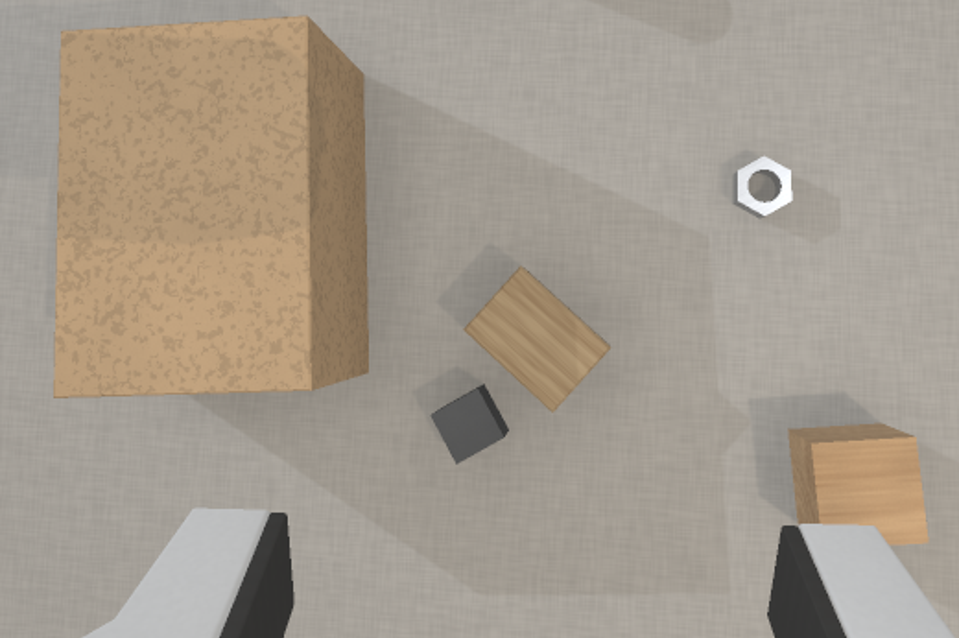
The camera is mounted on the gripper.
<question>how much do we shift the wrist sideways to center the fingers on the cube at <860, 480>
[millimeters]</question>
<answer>Right by 145 mm.</answer>
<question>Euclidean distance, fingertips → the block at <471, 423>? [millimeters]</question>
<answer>310 mm.</answer>
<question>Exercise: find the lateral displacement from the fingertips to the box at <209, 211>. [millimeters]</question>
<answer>Left by 131 mm.</answer>
